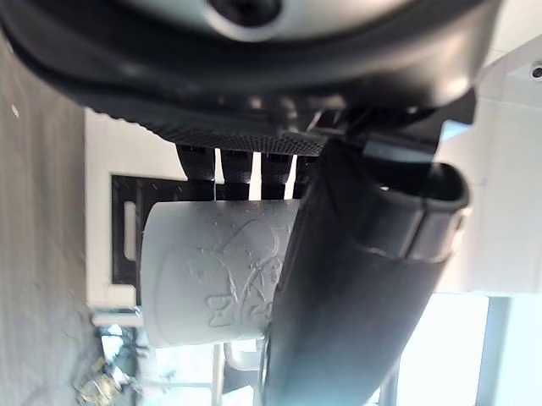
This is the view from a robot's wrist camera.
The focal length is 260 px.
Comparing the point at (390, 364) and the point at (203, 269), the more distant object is the point at (203, 269).
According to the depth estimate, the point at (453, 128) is 53 mm from the camera.
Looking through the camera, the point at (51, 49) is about 44 mm away.
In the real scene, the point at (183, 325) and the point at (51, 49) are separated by 90 mm, point to point.
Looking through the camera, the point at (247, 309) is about 103 mm away.
